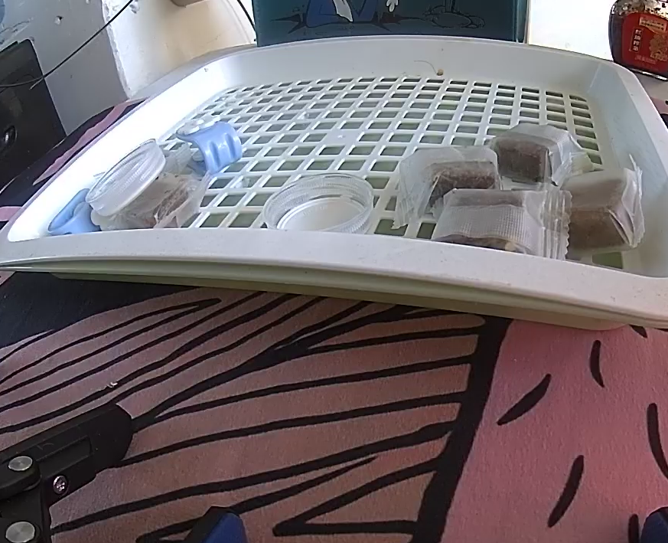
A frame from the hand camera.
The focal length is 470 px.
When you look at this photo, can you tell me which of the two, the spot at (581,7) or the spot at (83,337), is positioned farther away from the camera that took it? the spot at (581,7)
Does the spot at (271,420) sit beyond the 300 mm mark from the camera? no
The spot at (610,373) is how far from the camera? 122 mm
